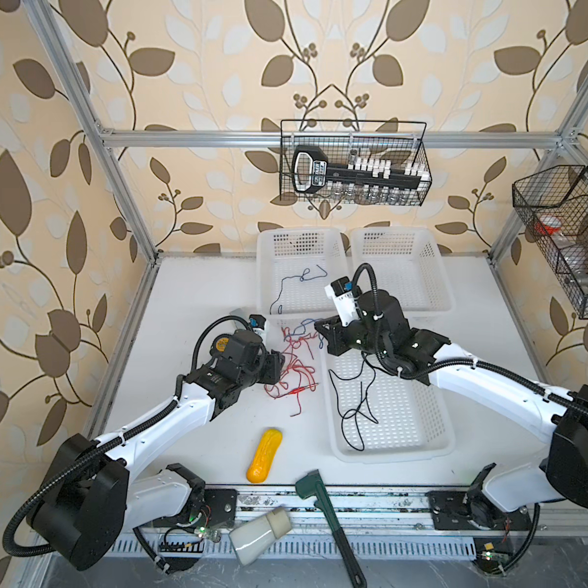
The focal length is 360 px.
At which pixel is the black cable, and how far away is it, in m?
(364, 448), 0.822 m
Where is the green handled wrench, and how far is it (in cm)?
(311, 484), 77.5 cm
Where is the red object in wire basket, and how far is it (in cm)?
(551, 224), 81.6 cm
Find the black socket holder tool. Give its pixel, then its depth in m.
(311, 170), 0.851 m
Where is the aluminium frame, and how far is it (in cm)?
(232, 507), 74.9 cm
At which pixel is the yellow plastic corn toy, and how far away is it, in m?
(269, 446), 0.803 m
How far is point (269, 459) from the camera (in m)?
0.786
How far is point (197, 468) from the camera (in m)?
0.846
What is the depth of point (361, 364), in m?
0.957
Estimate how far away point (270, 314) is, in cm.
104.0
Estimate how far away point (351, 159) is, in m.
0.816
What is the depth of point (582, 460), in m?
0.408
